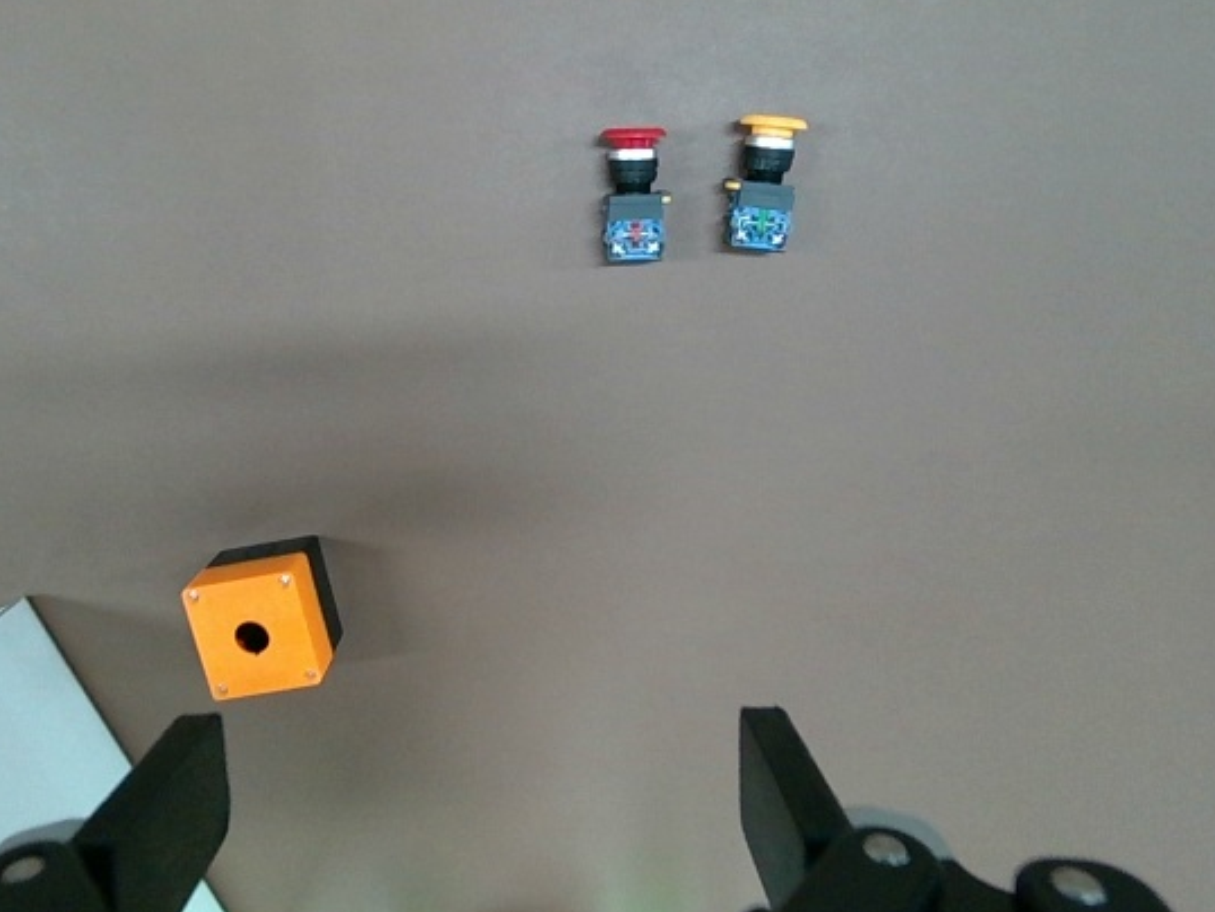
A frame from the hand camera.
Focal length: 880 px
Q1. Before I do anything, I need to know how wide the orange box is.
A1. About 87 millimeters across.

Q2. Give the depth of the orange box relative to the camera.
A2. Depth: 535 millimeters.

